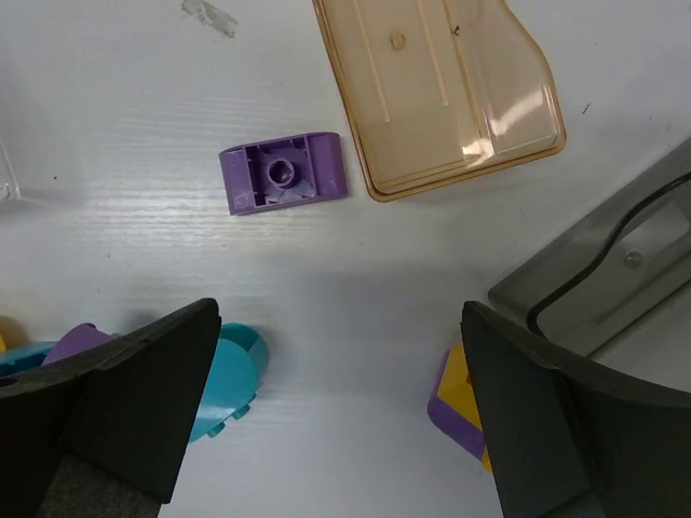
Operator: How far is the purple-and-yellow brick from the end effector fingertips (metres)? Number only.
Robot: 0.090
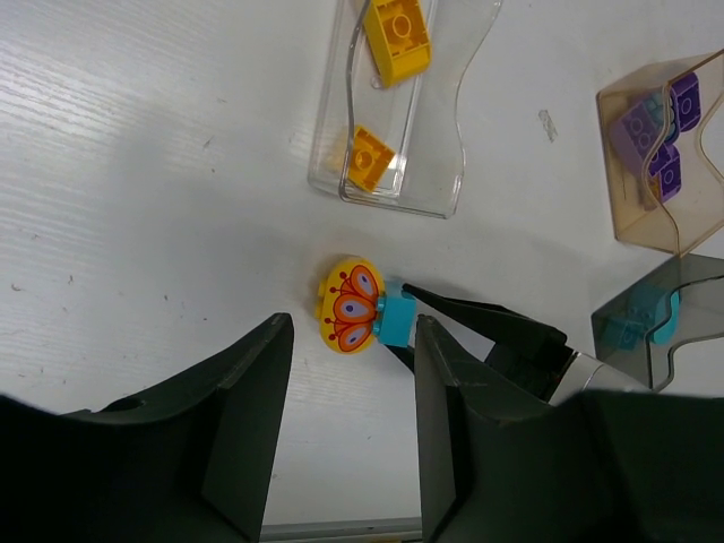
Operator: How far is the yellow lego @ <396, 28> from the end effector fingertips (metres)? Number only.
Robot: 0.209
